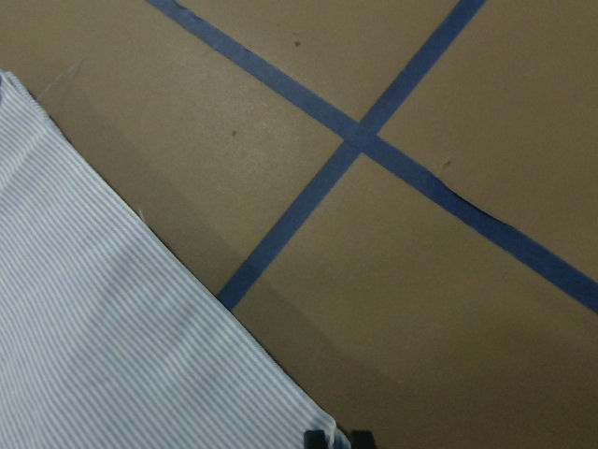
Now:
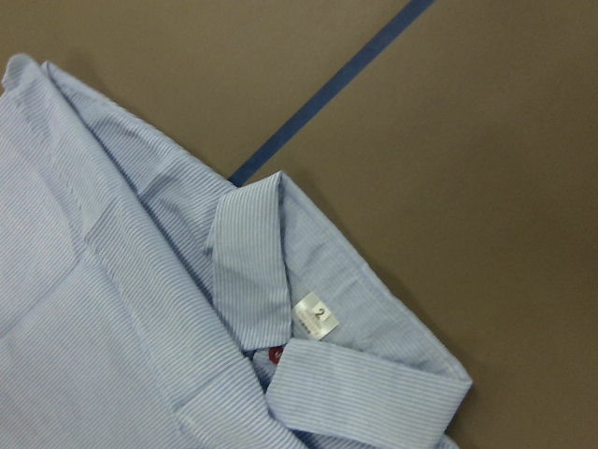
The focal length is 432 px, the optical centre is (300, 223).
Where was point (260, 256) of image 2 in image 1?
out of view
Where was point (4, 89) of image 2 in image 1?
out of view
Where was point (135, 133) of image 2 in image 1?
out of view
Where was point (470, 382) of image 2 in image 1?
out of view
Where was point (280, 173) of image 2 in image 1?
out of view
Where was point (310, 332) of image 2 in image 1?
out of view
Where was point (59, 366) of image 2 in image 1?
out of view
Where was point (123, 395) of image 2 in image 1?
out of view
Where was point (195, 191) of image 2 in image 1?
out of view
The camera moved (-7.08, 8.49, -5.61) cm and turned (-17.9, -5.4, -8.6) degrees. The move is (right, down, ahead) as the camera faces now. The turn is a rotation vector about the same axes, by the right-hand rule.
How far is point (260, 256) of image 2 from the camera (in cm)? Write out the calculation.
In image 1: out of view, so can't triangulate
Estimated depth ≈ 26.7 cm
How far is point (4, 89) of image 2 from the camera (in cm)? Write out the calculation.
In image 1: out of view, so can't triangulate
Estimated depth ≈ 34.4 cm
